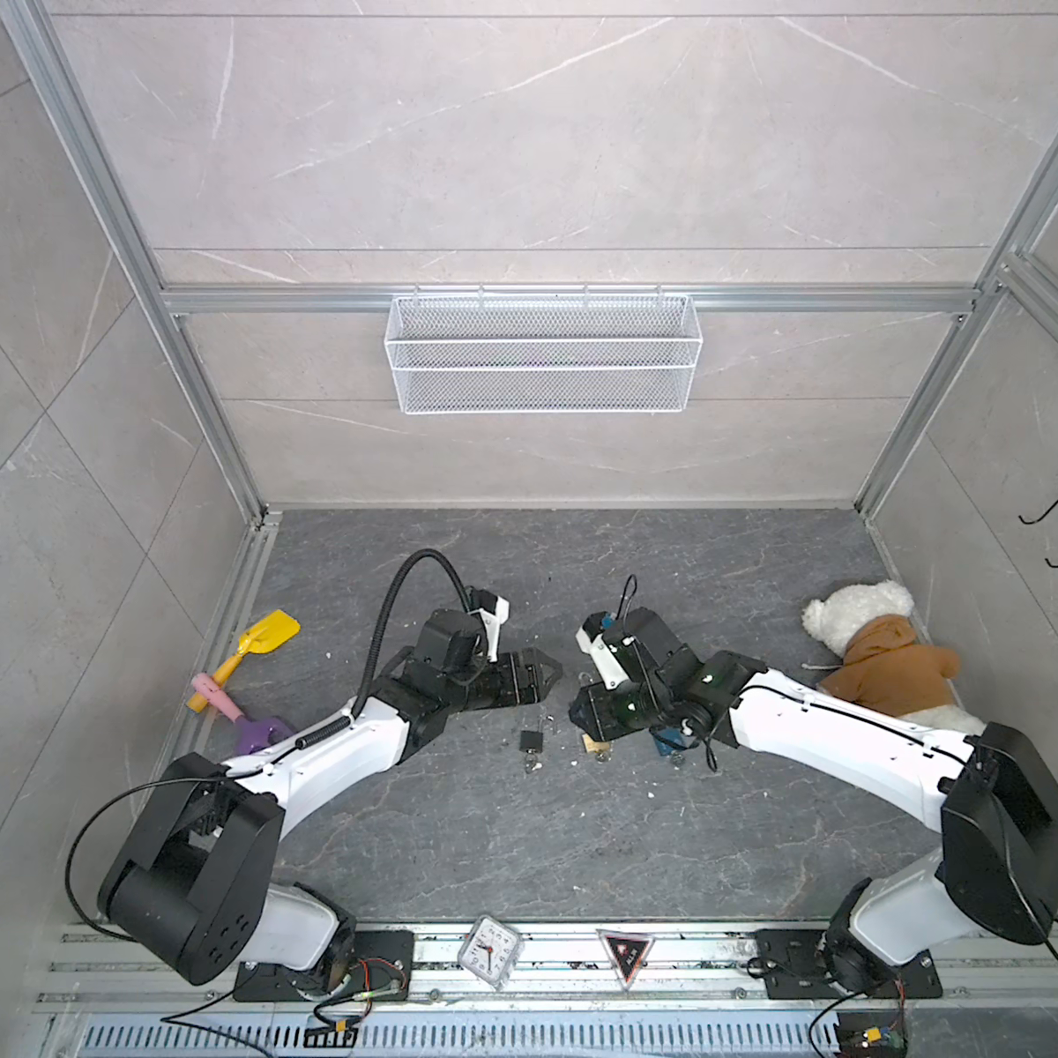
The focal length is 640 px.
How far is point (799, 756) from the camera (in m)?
0.56
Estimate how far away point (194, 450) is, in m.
1.08
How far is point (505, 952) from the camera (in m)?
0.74
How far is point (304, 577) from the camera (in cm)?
113.4
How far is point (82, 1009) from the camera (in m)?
0.73
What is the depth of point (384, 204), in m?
0.85
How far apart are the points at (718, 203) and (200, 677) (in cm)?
98.9
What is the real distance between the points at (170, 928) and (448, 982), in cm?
42.4
